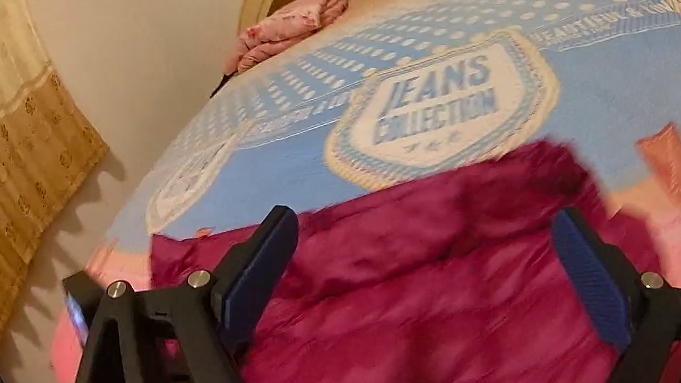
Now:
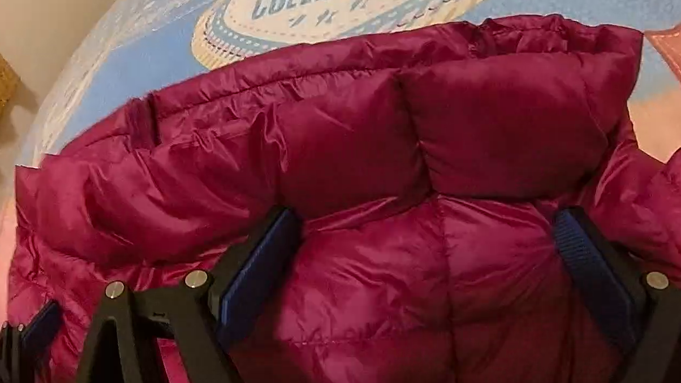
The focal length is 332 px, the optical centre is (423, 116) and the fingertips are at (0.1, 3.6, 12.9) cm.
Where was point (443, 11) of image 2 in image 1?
[510, 142]
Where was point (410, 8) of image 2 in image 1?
[488, 141]
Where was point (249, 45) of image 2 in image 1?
[377, 164]
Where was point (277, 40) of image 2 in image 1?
[398, 163]
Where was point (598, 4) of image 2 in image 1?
[608, 125]
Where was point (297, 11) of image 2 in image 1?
[409, 140]
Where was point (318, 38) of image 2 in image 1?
[429, 164]
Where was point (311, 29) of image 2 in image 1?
[423, 156]
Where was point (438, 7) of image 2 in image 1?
[507, 139]
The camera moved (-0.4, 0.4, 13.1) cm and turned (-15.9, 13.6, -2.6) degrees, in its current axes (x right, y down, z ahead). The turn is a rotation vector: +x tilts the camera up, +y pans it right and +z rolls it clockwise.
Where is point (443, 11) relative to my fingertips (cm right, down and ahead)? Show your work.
In image 1: (510, 142)
Lens distortion: too large to triangulate
Depth by eye ≈ 20.9 cm
Right of the camera ≈ 1.3 cm
Down from the camera ≈ -6.9 cm
Offset = (right, down, depth) - fingertips = (1.3, -6.9, 20.9) - (0.1, 3.6, 12.9) = (1.2, -10.5, 8.0) cm
Would the fingertips close on that exact spot? no
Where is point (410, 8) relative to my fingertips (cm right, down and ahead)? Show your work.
In image 1: (488, 141)
Lens distortion: too large to triangulate
Depth by eye ≈ 21.9 cm
Right of the camera ≈ -0.9 cm
Down from the camera ≈ -7.4 cm
Offset = (right, down, depth) - fingertips = (-0.9, -7.4, 21.9) - (0.1, 3.6, 12.9) = (-1.0, -11.0, 9.0) cm
Would the fingertips close on that exact spot? no
